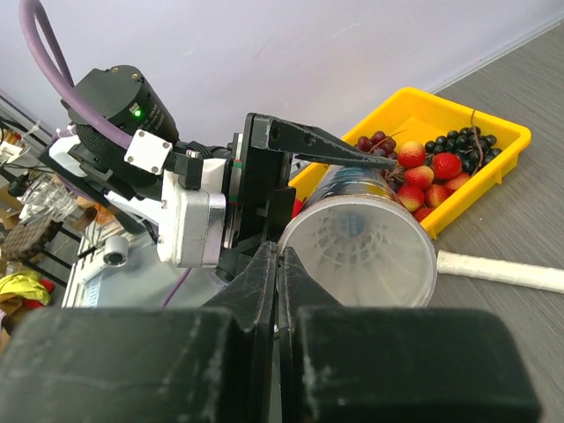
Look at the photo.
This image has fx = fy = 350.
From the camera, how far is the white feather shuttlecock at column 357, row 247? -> 17.8 centimeters
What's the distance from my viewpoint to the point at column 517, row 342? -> 38.1 centimeters
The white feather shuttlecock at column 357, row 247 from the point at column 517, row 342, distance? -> 32.8 centimeters
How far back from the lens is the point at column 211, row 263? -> 19.2 centimeters
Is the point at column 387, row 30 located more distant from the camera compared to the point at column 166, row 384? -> Yes
